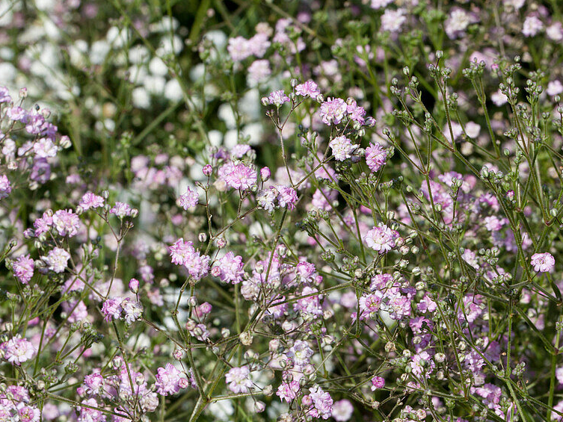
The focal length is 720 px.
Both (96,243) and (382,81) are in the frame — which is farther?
(382,81)

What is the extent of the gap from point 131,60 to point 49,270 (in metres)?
1.96

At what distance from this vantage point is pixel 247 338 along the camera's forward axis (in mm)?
1876

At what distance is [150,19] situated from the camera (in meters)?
3.56

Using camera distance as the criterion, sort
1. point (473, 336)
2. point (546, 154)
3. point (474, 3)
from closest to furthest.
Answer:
point (473, 336) < point (546, 154) < point (474, 3)

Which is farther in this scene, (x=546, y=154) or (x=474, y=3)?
(x=474, y=3)

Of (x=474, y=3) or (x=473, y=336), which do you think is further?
(x=474, y=3)

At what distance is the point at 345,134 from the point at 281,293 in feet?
1.65

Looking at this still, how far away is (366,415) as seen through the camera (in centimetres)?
276

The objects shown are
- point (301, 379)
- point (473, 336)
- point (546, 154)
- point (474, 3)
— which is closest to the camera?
point (301, 379)

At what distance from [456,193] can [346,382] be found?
2.69ft

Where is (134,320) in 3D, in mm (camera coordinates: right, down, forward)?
(-406, 302, 1999)

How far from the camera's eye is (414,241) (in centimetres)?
255

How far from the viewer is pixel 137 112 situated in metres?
3.82

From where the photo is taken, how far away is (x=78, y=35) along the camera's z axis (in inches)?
161

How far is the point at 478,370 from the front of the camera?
2168mm

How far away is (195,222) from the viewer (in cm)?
289

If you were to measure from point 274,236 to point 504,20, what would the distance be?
1499mm

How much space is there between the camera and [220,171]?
2092 millimetres

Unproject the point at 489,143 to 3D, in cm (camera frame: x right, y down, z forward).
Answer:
(92, -30, 318)

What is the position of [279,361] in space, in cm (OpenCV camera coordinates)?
(-1, 42, 201)

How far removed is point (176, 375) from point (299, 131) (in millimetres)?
860

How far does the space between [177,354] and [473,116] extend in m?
1.89
